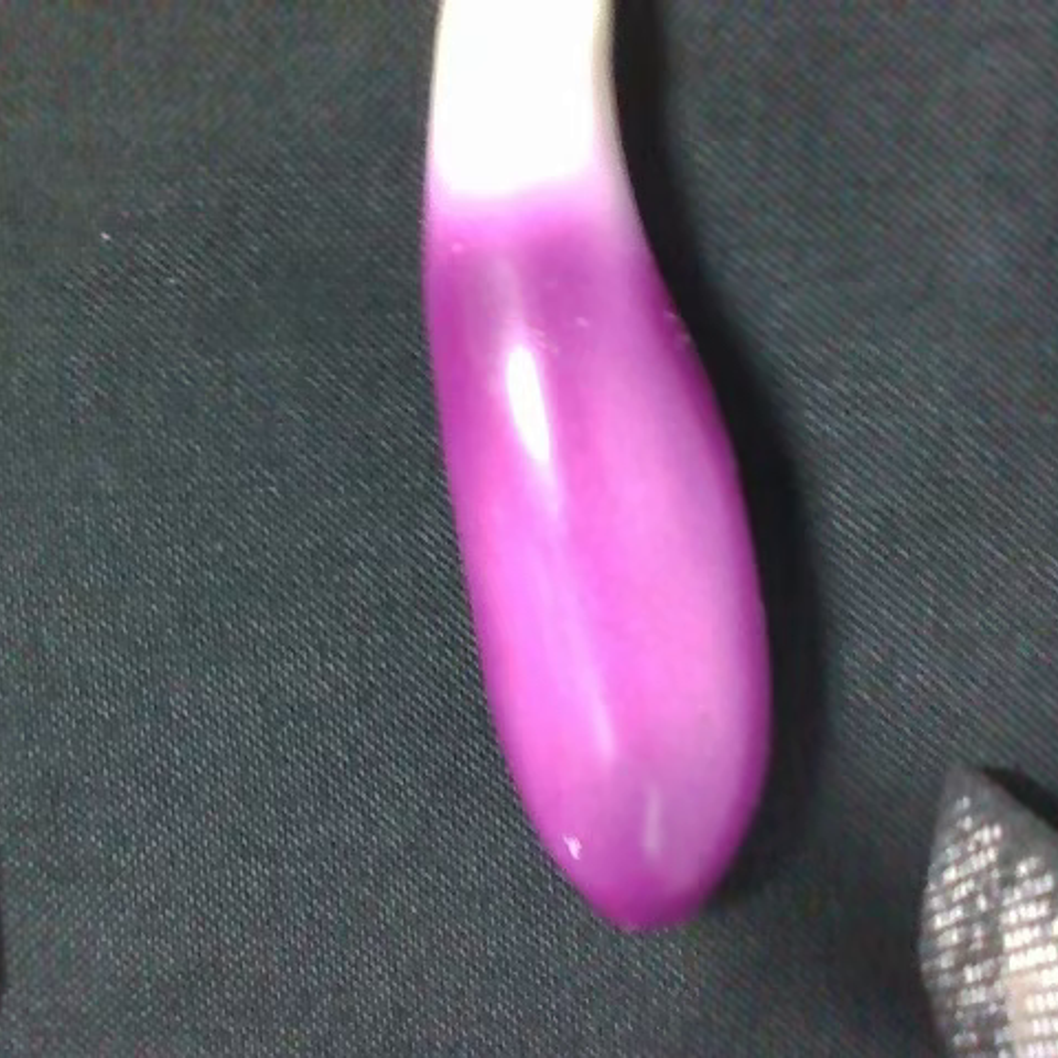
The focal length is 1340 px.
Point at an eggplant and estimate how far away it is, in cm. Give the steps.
Location: (596, 616)
Edges: (447, 482), (723, 432)
Apparent span = √((723 - 447)² + (482 - 432)²) = 280 px
Real span ≈ 4.7 cm
Distance = focal length · real span / apparent span = 1340 · 4.7 / 280 = 22.5 cm
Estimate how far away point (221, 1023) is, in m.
0.278
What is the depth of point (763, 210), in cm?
25.8
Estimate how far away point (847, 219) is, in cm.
25.8
